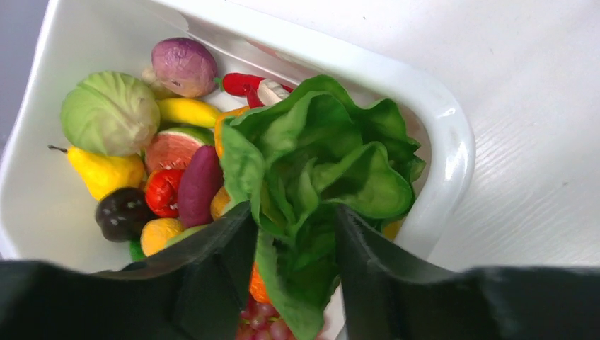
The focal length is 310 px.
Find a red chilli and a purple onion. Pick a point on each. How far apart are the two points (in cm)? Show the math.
Red chilli: pixel (244, 83), depth ≈ 32.8 cm
Purple onion: pixel (184, 65), depth ≈ 33.3 cm
Difference in the image plane ≈ 7.0 cm
Depth difference = 33.3 - 32.8 = 0.5 cm
Straight-line distance = sqrt(difference in the image plane^2 + depth difference^2) = sqrt(7.0^2 + 0.5^2) = 7.0 cm
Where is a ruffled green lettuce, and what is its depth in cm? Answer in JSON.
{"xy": [318, 149], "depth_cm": 14.6}
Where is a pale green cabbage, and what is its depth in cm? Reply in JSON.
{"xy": [110, 113], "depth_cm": 31.1}
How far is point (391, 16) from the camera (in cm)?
28.7
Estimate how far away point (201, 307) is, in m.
0.078
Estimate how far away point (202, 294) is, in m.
0.078
